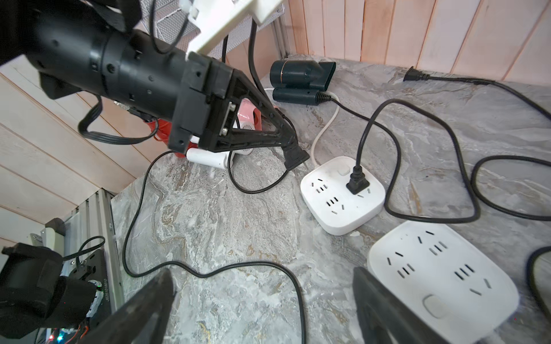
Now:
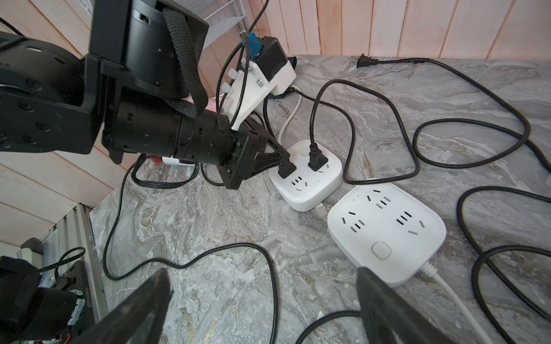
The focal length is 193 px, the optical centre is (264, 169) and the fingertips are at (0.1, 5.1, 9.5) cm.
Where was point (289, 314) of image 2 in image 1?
out of view
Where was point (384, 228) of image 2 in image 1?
[440, 280]
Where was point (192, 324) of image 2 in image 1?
[210, 342]
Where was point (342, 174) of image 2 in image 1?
[384, 202]
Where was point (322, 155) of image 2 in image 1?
[365, 179]
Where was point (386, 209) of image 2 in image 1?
[442, 256]
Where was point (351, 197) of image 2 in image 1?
[399, 234]
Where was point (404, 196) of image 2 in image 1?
[464, 245]
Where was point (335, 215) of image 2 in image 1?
[378, 253]
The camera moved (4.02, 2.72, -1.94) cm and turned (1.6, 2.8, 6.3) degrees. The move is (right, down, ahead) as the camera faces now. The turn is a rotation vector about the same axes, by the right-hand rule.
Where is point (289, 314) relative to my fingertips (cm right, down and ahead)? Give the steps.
Same point in image 1: out of view, so can't triangulate
Depth by eye ≈ 22.8 cm
Right of the camera ≈ 3.0 cm
Down from the camera ≈ 16.0 cm
From the fingertips = (right, down, depth) - fingertips = (3.0, 16.0, 22.8) - (0.1, 5.1, 9.5) = (2.9, 10.9, 13.3) cm
Between the fingers? no
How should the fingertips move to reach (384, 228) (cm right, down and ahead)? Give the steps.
Same point in image 1: (440, 280)
Lens distortion: small
Without the rotation = (440, 280) rotated by (-1.6, -2.8, -6.3) degrees = (437, 263)
Shift in x = 437 - 384 = 53 px
Pixels from centre = 437 - 264 = 173 px
Depth = (focal length · move right - pixels from centre · move ahead) / shift = (193 · 4.02 - 173 · (-1.94)) / 53 = (775.86 - (-335.62)) / 53 = 1111.48 / 53 = 21.0 cm
Right of the camera ≈ 13.2 cm
Down from the camera ≈ 6.0 cm
From the fingertips = (right, down, depth) - fingertips = (13.2, 6.0, 21.0) - (0.1, 5.1, 9.5) = (13.1, 0.9, 11.5) cm
Between the fingers? no
